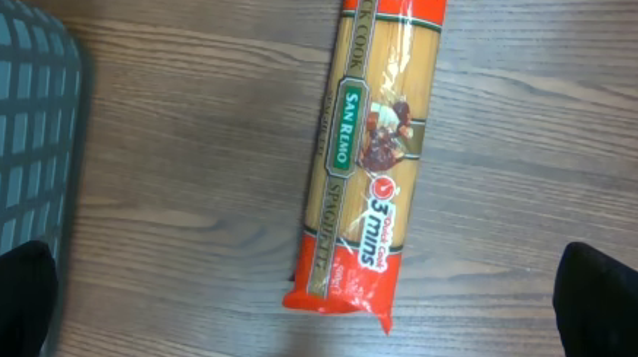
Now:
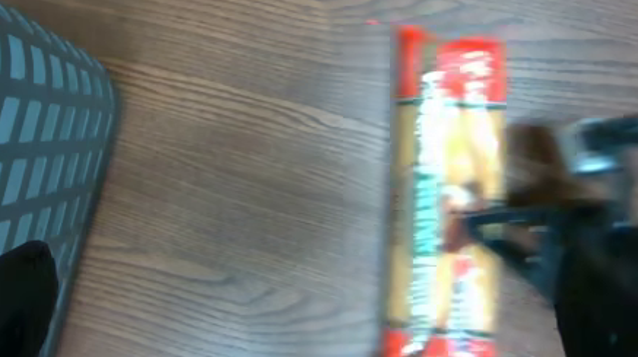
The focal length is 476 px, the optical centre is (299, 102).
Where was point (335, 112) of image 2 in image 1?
[306, 46]
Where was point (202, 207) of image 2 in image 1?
[185, 156]
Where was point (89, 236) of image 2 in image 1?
[78, 197]
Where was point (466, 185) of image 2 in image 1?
moved
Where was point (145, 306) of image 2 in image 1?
[142, 258]
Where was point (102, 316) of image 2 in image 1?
[102, 272]
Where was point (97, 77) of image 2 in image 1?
[55, 35]
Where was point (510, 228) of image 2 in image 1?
moved
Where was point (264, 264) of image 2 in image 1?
[253, 205]
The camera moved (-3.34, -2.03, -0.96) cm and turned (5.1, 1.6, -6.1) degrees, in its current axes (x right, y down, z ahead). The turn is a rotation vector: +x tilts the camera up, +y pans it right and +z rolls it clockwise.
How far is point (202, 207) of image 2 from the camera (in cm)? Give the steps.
Match in image 1: (185, 156)
Lens distortion: small
Corrected for the turn = (185, 156) rotated by (-5.1, -1.6, 6.1) degrees = (162, 186)
Shift in x = 162 - 202 = -40 px
Pixels from centre = 162 - 299 = -137 px
Depth = (focal length * move right - pixels from centre * move ahead) / shift = (476 * (-3.34) - (-137) * (-0.96)) / (-40) = (-1589.84 - 131.52) / (-40) = -1721.36 / (-40) = 43.0 cm
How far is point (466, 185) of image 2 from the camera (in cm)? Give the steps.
Match in image 1: it moved, so can't triangulate
Estimated depth ~ 38.6 cm
